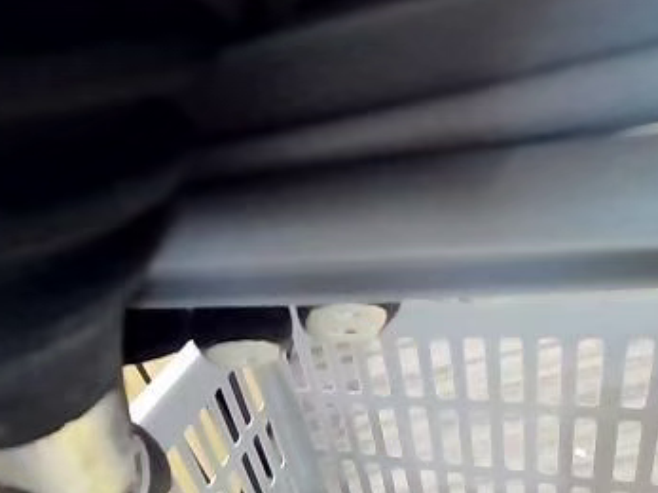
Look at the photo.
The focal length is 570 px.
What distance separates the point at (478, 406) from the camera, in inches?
10.7 in

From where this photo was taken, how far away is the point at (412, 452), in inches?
11.5 in

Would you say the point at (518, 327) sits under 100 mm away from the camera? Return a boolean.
False

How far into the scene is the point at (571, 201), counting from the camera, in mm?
59 mm

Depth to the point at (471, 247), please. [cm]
6.2 cm

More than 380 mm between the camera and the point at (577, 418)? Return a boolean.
False

